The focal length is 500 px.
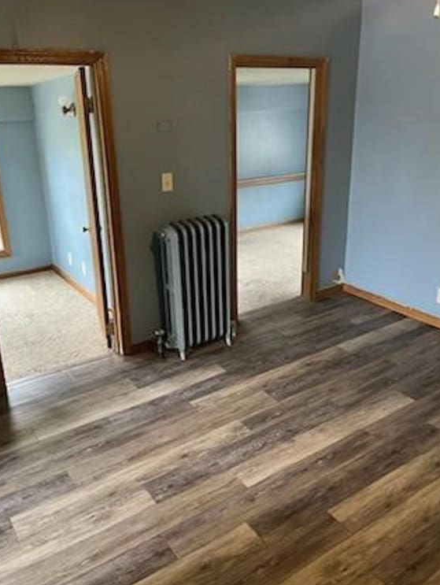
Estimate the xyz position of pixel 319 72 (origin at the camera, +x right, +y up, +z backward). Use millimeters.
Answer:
(755, 1674, -3749)

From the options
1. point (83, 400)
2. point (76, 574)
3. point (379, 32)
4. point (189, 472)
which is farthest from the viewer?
point (379, 32)

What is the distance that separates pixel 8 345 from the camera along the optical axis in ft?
12.7

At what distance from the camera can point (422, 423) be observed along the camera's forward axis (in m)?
2.81

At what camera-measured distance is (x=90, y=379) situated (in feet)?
10.8

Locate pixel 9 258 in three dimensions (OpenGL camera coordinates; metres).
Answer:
(-2.35, 0.38, -5.47)

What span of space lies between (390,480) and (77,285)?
366 centimetres

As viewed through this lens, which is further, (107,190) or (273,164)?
(273,164)

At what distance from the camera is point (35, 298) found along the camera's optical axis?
4896 millimetres

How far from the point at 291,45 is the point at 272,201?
3.85 metres

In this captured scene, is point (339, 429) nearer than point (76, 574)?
No

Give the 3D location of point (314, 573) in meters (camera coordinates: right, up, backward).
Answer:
(0.36, -1.08, -1.96)

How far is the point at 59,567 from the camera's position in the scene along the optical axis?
6.52ft

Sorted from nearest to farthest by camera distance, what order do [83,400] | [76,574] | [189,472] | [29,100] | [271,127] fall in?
[76,574] → [189,472] → [83,400] → [29,100] → [271,127]

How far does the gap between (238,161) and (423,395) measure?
14.7 ft

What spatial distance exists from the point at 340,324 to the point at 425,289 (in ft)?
2.34

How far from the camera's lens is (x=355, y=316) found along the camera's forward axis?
4140 millimetres

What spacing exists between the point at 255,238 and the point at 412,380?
12.5ft

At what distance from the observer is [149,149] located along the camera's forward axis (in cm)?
316

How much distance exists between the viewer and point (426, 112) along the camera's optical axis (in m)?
3.60

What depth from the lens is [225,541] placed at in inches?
82.5

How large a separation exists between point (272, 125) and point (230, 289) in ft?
13.5
